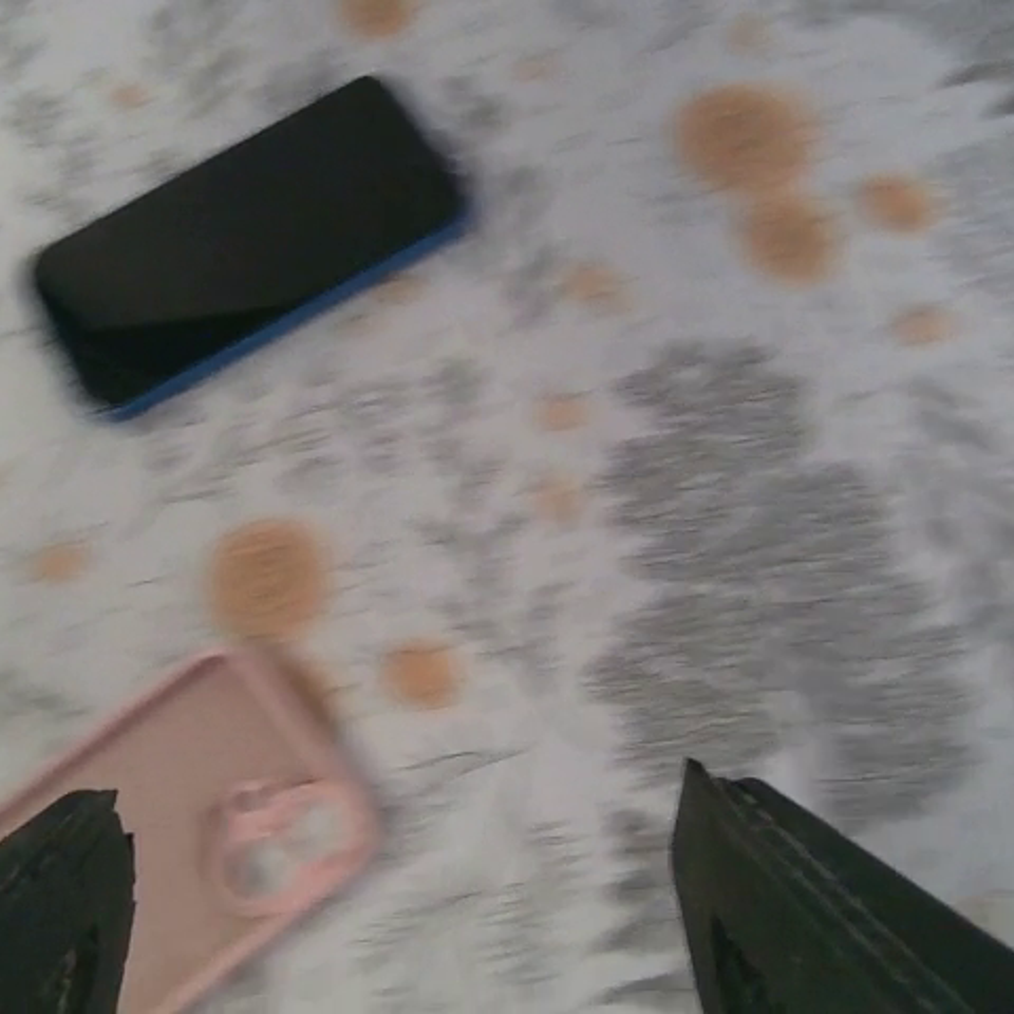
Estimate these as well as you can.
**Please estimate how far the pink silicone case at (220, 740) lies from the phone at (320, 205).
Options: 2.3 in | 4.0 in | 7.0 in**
7.0 in

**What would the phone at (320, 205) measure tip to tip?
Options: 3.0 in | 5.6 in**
5.6 in

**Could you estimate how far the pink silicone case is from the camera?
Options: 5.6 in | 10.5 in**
10.5 in

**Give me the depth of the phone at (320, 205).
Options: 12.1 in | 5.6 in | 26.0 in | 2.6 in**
12.1 in

